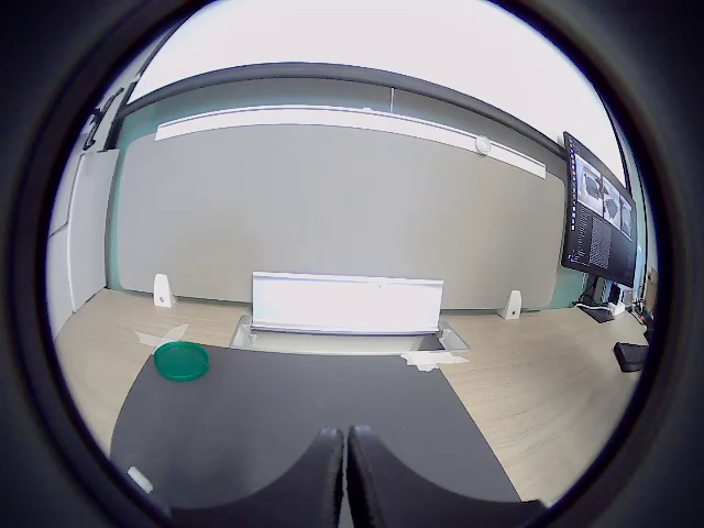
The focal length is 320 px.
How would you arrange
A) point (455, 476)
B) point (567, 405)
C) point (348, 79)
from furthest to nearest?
1. point (348, 79)
2. point (567, 405)
3. point (455, 476)

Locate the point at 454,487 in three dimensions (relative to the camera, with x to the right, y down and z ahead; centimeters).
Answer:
(8.6, 18.5, 17.6)

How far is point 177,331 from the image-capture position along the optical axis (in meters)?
0.39

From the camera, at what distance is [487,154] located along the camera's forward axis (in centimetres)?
46.8

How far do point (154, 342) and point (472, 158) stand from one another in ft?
1.95

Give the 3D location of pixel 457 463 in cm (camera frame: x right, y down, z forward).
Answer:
(9.4, 17.6, 21.0)

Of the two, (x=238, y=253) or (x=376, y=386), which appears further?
(x=238, y=253)

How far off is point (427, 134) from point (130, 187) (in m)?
0.57

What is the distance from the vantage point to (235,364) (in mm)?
347

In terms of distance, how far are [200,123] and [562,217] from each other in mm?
760

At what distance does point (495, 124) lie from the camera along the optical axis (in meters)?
0.46

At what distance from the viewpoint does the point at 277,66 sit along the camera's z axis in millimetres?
369

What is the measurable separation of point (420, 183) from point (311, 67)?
274 millimetres

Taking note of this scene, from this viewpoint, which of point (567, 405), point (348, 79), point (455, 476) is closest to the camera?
point (455, 476)

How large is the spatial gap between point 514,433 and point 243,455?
27.6cm

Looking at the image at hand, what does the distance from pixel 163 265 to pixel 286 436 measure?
0.39 meters

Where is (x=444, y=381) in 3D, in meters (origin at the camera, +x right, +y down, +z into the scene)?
(0.114, 0.138, 0.361)

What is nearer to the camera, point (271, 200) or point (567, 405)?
point (567, 405)

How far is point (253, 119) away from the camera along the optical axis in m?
0.41

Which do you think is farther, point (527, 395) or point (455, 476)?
point (527, 395)

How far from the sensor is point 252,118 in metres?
0.41

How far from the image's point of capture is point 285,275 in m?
0.48

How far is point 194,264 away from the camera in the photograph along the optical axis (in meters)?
0.47
